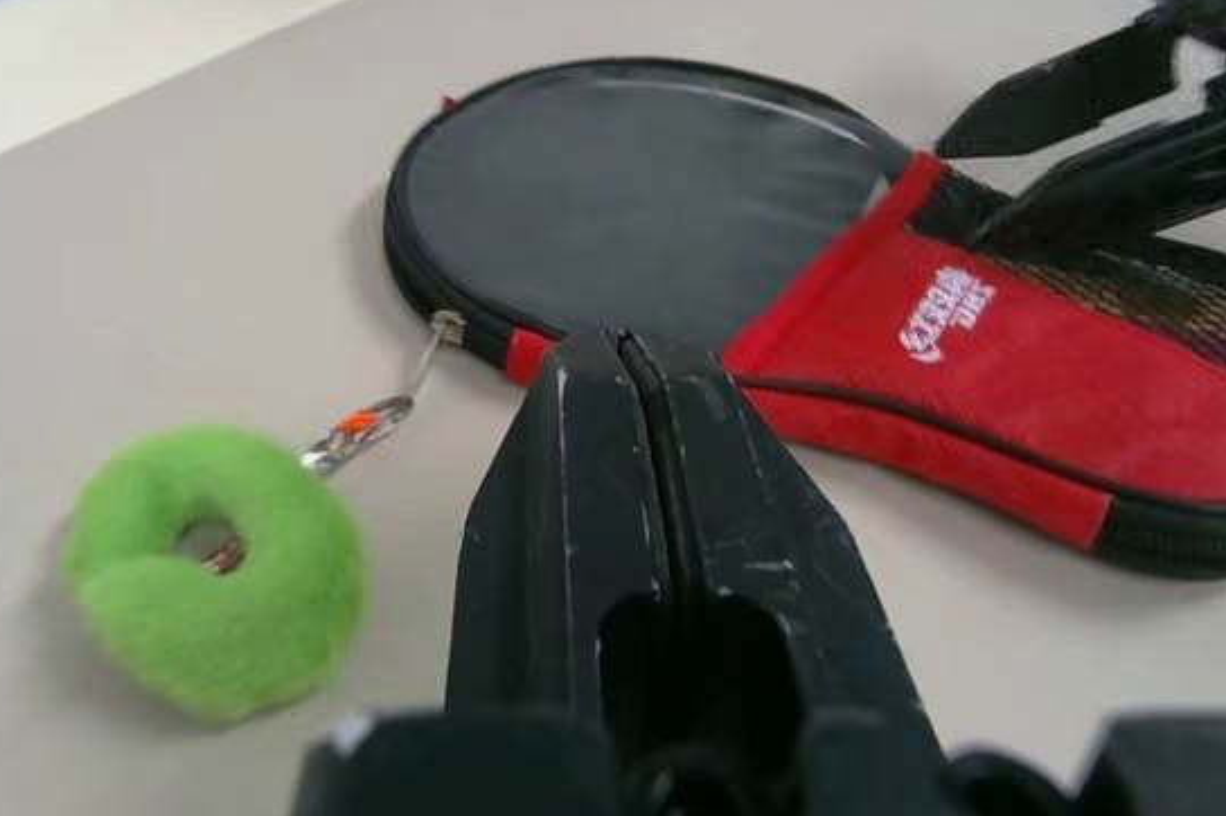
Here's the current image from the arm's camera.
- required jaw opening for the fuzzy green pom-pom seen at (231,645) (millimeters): 55
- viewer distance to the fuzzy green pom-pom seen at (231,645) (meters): 0.175
